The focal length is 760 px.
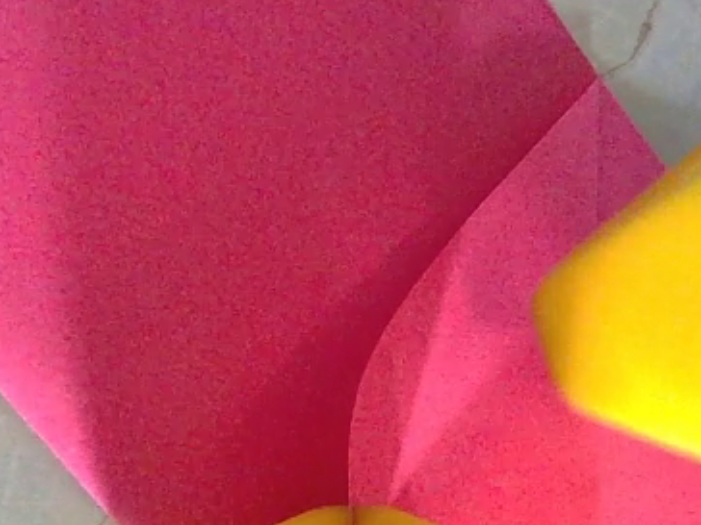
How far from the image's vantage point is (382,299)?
10.0cm

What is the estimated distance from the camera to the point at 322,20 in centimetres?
10.1

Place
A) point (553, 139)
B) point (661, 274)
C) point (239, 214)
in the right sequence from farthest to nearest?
point (553, 139), point (239, 214), point (661, 274)

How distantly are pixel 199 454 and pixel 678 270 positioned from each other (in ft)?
0.184

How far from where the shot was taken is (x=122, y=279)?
8.7 cm

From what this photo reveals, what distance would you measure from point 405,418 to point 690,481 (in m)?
0.050

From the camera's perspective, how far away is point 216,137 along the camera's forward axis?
9.3cm

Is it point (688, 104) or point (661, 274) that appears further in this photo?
point (688, 104)

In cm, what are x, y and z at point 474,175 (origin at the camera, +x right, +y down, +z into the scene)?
(1.8, -1.2, 10.8)

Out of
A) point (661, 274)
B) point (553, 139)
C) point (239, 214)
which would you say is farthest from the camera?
point (553, 139)

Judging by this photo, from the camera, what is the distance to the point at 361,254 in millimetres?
100

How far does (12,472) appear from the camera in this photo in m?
0.081

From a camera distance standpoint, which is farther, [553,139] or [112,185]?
[553,139]

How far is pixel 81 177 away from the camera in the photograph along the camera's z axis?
8.6 centimetres

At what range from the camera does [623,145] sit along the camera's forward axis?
119 millimetres

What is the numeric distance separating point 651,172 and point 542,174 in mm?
21

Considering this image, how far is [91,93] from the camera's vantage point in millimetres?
88

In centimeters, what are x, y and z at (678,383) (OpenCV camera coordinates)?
(3.2, 1.2, 7.4)

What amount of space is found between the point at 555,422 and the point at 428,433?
0.020 metres

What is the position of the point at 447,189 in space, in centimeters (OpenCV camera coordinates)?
(1.4, -1.0, 10.6)

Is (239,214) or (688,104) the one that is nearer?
(239,214)
